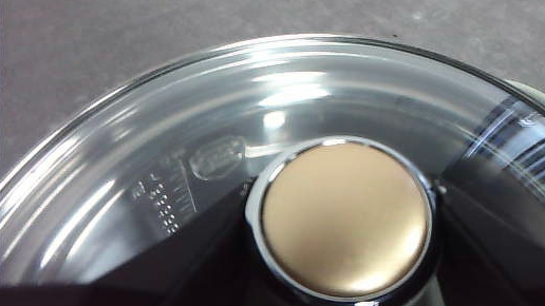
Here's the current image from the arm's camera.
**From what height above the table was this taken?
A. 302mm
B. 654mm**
A

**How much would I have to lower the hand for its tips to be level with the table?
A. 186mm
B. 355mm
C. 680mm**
A

